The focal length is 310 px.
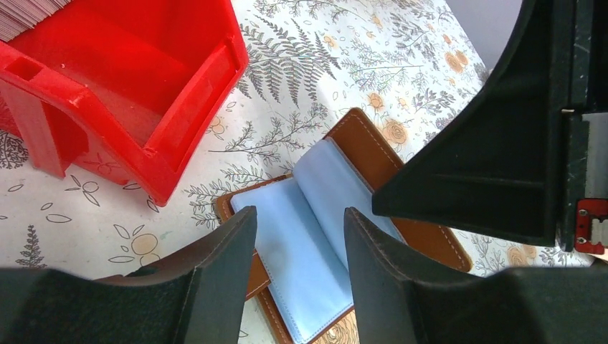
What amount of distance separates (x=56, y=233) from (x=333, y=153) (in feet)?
0.48

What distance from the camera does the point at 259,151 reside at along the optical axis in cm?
22.6

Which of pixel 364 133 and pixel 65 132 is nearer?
pixel 65 132

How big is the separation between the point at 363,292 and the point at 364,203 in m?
0.08

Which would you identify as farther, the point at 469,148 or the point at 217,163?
the point at 217,163

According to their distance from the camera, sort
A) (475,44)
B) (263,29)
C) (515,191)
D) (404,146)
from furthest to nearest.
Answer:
(475,44)
(404,146)
(263,29)
(515,191)

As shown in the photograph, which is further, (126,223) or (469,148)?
(126,223)

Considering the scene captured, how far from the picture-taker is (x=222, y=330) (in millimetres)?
88

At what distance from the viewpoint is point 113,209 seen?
16.4 cm

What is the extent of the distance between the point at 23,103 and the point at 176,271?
0.09 m

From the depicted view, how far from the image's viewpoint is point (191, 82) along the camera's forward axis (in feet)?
0.55

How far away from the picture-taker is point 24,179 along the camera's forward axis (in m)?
0.15

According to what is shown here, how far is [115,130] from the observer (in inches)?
4.63

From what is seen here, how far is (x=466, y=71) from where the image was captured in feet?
1.59

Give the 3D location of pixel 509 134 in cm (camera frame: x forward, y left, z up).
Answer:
(12.4, -8.2, 1.7)

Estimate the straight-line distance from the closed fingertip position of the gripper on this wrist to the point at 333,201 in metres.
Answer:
0.03

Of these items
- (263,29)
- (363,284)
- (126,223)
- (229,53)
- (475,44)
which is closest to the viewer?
(363,284)

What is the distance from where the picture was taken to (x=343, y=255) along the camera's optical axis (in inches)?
7.13

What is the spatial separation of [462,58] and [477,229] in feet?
1.52

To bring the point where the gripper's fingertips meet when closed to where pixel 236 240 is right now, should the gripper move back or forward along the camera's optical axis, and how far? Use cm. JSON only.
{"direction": "back", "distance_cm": 4.5}

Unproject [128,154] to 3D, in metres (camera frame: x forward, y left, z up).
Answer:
(0.125, 0.072, 0.009)

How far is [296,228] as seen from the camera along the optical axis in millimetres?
193

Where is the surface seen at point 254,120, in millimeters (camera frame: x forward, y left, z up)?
(235, 39, 42)

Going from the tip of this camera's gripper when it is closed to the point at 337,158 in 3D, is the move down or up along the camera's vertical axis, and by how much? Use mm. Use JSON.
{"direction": "up", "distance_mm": 28}

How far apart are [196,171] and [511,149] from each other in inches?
6.66

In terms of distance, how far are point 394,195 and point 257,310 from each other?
0.10 meters

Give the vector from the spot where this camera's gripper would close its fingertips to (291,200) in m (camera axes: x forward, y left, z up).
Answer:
(0.051, 0.007, 0.003)
